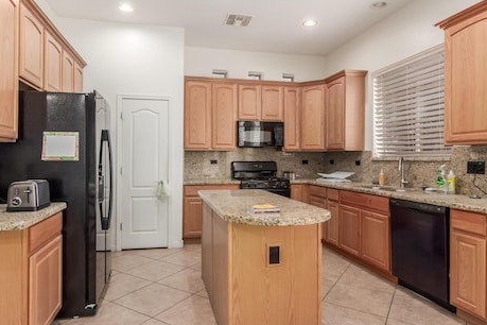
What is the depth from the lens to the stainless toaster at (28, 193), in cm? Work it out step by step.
Edge pixels: (7, 195), (50, 195)
True size across the line of sight ≈ 27.3 cm
Size in the image = 50 - 7 = 43 px
Focal length ≈ 310 px
Distance = focal length * true size / size in the image = 310 * 27.3 / 43 = 196.8 cm
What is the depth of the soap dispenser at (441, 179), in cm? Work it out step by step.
Edge pixels: (441, 164), (441, 190)
True size across the line of sight ≈ 25.5 cm
Size in the image = 190 - 164 = 26 px
Distance = focal length * true size / size in the image = 310 * 25.5 / 26 = 304.0 cm
